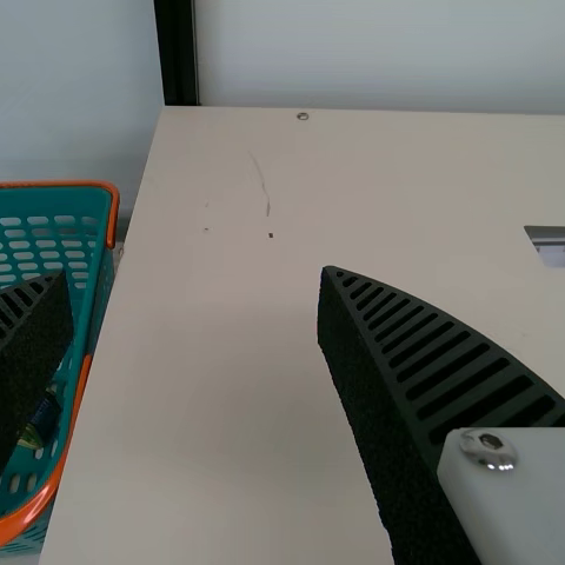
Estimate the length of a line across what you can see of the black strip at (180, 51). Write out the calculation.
True size ≈ 4.1 cm
Edge pixels: (159, 53), (196, 51)
Apparent size = √((196 - 159)² + (53 - 51)²) = 37 px
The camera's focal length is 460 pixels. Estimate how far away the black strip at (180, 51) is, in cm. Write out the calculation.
Distance from the camera = focal length × true size / apparent size = 460 × 4.1 / 37 = 51.0 cm
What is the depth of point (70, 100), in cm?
61.0
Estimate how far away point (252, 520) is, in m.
0.256
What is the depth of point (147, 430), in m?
0.290
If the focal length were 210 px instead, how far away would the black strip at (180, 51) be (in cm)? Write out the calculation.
Distance from the camera = focal length × true size / apparent size = 210 × 4.1 / 37 = 23.3 cm
